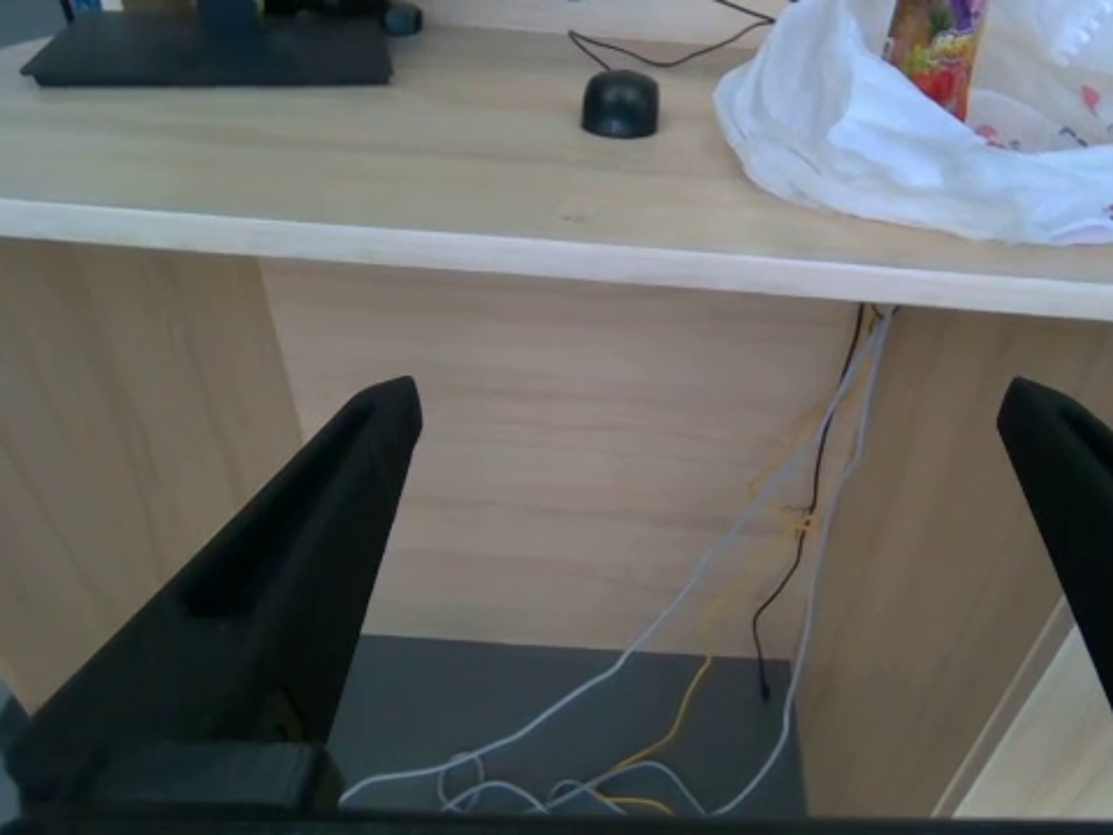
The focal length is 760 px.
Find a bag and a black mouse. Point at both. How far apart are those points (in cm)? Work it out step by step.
Bag: at (1074, 163), depth ≈ 33.0 cm
Black mouse: at (622, 96), depth ≈ 47.9 cm
Gap in the image plane ≈ 22.7 cm
Depth gap = 47.9 - 33.0 = 14.9 cm
Total distance = √(gap in the image plane² + depth gap²) = √(22.7² + 14.9²) = 27.2 cm
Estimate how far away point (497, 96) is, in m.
0.535
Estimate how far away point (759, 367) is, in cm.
91.2
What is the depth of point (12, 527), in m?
0.594
